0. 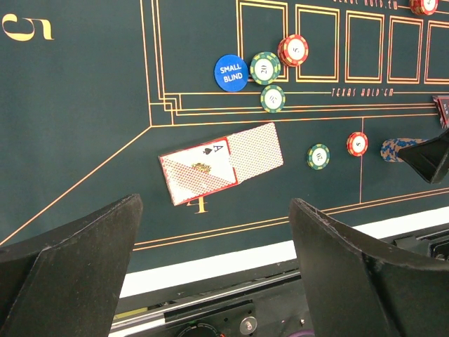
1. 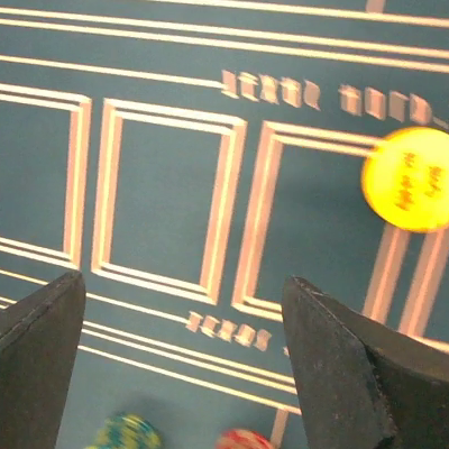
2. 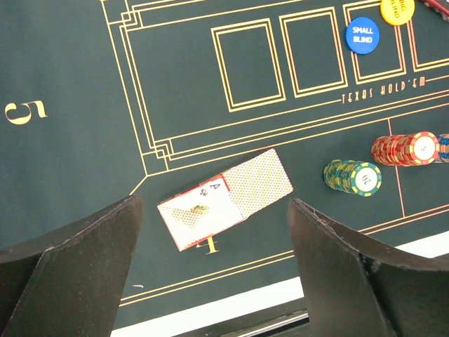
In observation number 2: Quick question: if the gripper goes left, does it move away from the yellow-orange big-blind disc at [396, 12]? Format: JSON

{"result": true}

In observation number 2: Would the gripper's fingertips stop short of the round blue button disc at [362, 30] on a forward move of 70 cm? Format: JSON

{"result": false}

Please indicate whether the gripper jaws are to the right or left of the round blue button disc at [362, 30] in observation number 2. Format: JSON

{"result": "left"}

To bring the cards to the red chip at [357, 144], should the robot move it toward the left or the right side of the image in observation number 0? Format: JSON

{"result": "right"}

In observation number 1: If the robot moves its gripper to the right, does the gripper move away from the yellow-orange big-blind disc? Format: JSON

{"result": false}

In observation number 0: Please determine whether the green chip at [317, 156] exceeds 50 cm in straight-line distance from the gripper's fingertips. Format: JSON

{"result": false}

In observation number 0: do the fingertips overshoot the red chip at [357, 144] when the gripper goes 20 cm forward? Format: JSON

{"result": false}

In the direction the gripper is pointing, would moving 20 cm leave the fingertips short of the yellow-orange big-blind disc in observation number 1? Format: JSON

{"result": false}

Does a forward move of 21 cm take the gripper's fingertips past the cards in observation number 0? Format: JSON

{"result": true}

